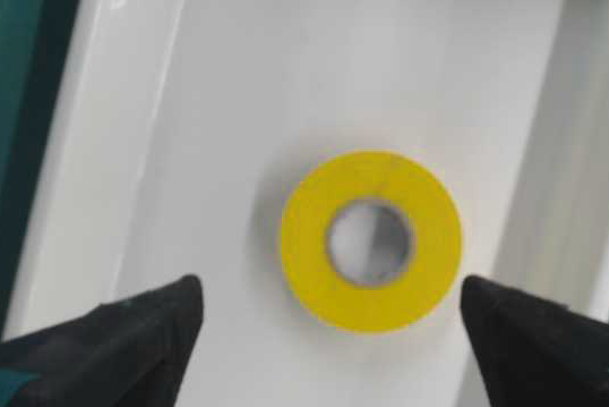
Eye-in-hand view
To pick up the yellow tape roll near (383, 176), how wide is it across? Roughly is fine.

About 73 millimetres.

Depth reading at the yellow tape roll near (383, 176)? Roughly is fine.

That's 287 millimetres.

